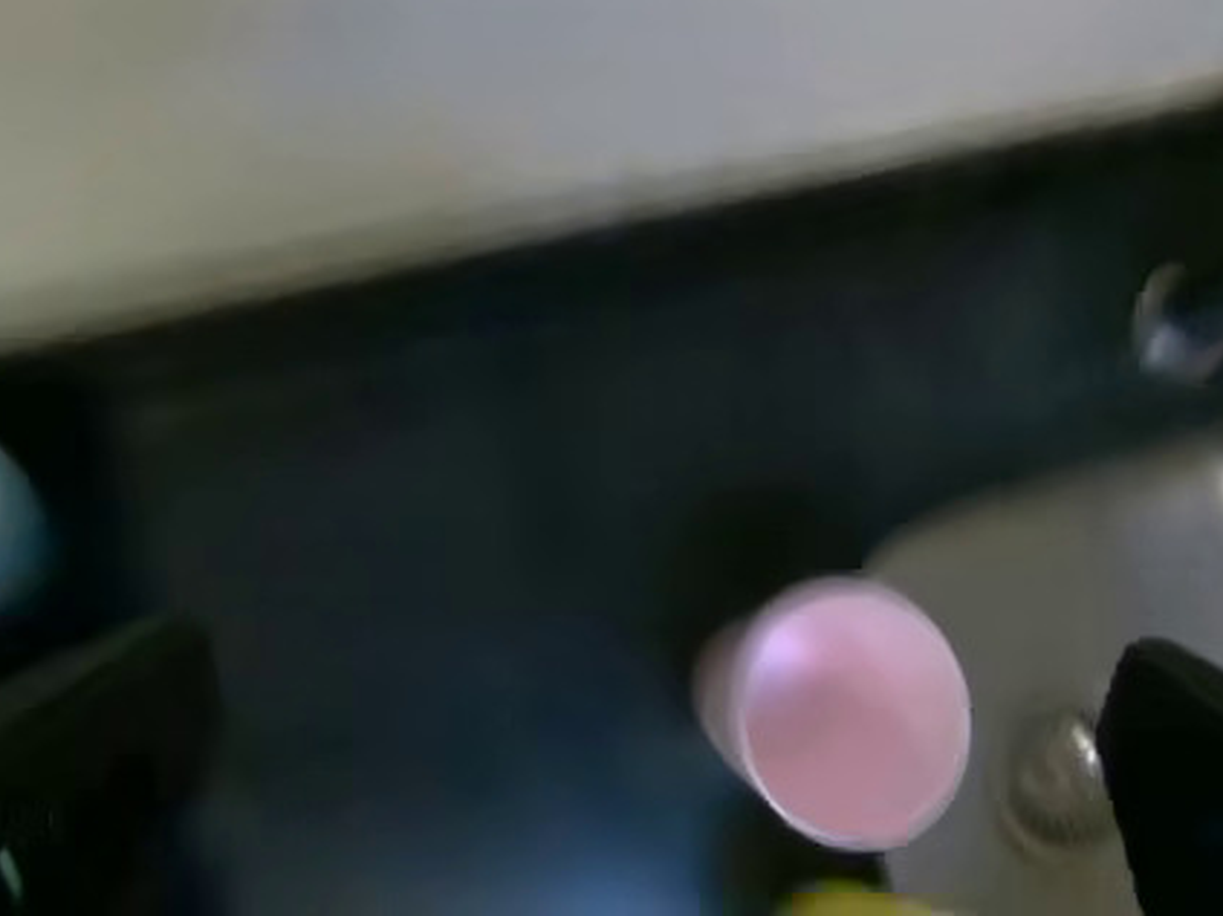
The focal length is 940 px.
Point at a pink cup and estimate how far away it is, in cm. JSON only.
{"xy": [834, 697], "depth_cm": 29.4}
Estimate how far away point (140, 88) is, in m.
0.215
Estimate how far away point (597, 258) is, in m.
0.382
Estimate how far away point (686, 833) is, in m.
0.337
